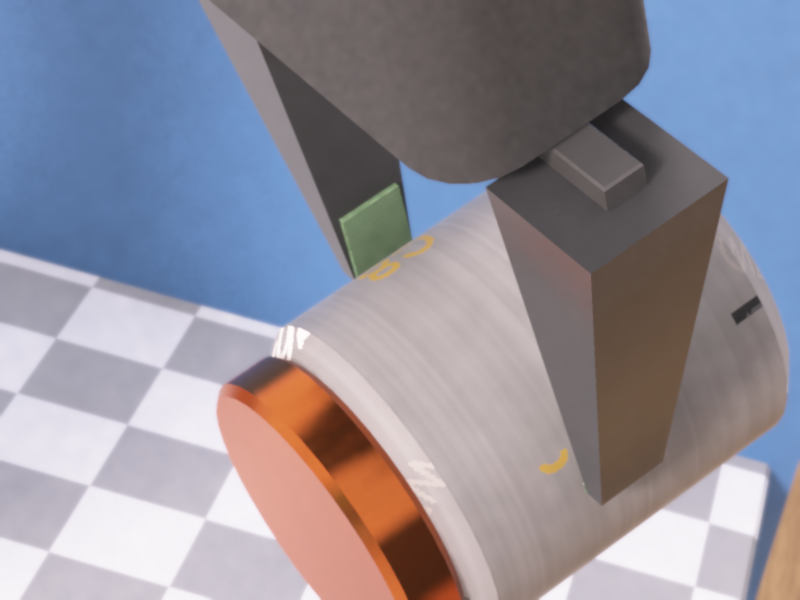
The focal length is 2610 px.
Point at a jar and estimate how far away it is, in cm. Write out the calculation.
Location: (467, 426)
Endpoints: (409, 242), (612, 545)
Apparent span = √((612 - 409)² + (545 - 242)²) = 365 px
Real span ≈ 8.0 cm
Depth = focal length × real span / apparent span = 2610 × 8.0 / 365 = 57.2 cm
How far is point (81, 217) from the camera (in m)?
1.090
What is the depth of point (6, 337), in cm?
104.8
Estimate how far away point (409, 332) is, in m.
0.547
